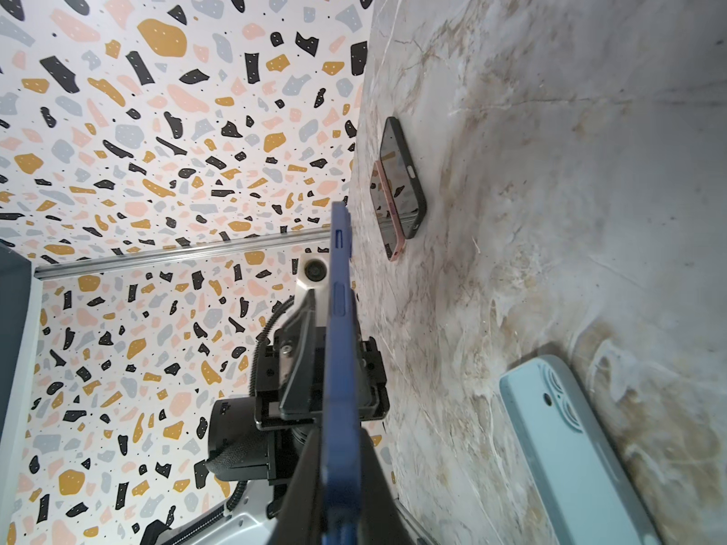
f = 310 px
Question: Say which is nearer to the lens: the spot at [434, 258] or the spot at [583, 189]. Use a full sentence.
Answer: Comparing the spot at [434, 258] with the spot at [583, 189], the nearer to the camera is the spot at [583, 189].

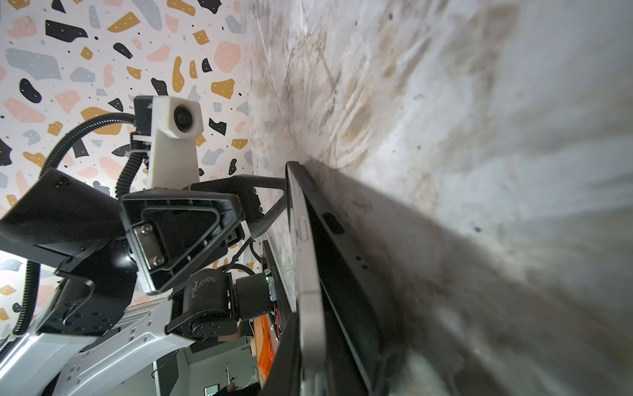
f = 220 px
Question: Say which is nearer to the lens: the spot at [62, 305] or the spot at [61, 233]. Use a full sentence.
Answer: Comparing the spot at [62, 305] with the spot at [61, 233], the nearer to the camera is the spot at [61, 233].

